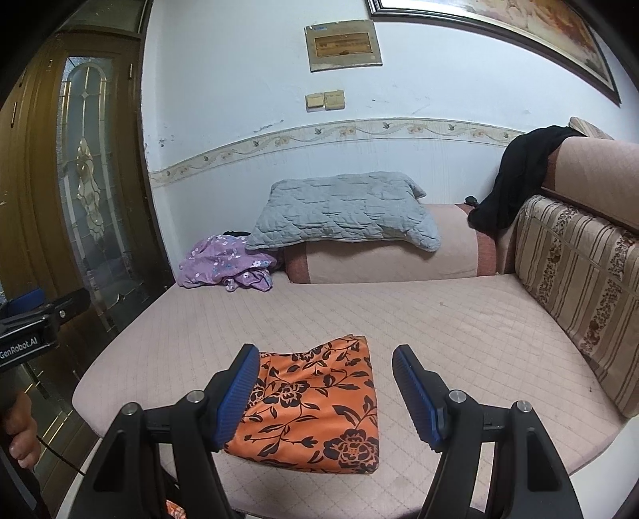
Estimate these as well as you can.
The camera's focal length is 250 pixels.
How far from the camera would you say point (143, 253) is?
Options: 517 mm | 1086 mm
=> 1086 mm
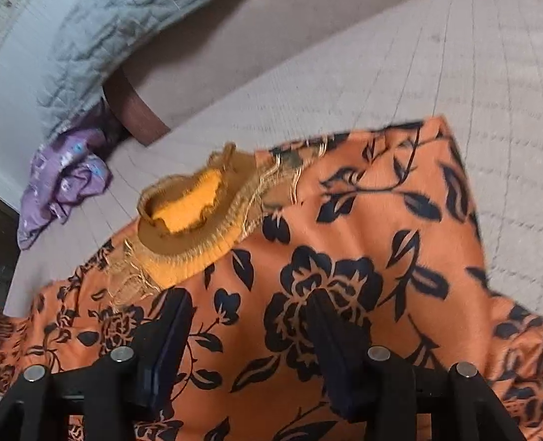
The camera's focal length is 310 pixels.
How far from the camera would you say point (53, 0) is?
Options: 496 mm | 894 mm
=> 496 mm
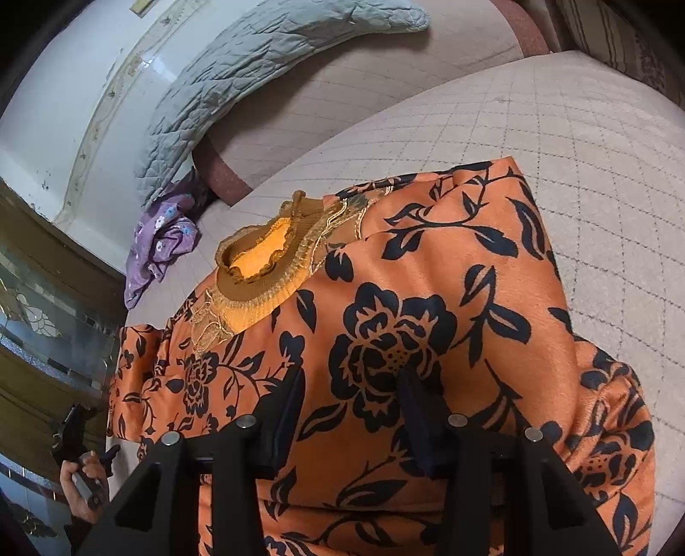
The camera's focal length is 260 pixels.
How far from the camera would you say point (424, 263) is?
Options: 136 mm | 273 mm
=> 136 mm
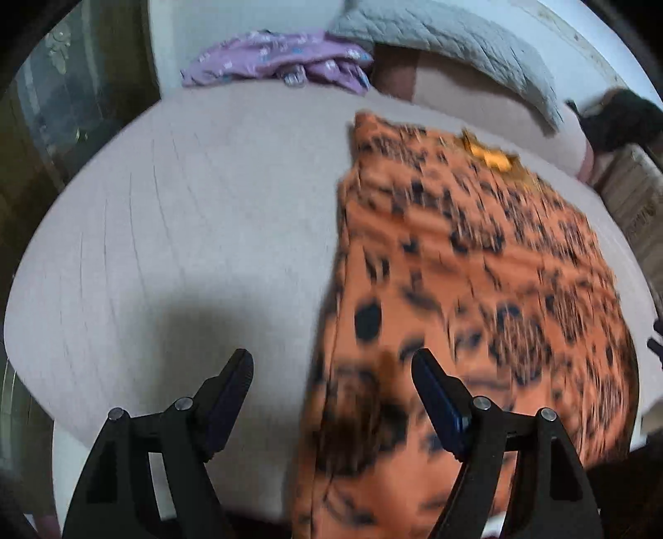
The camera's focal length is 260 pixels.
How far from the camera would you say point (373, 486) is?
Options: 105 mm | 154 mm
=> 105 mm
